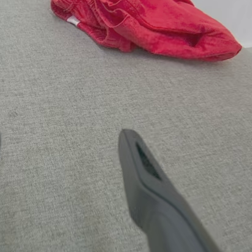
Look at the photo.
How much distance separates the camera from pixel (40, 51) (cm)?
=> around 25.9 centimeters
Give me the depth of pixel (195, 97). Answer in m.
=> around 0.261 meters
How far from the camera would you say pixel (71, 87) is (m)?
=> around 0.232 meters
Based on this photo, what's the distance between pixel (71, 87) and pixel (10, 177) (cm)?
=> around 9.0 centimeters
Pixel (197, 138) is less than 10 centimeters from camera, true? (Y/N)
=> N
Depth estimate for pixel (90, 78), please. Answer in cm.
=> around 24.6 centimeters
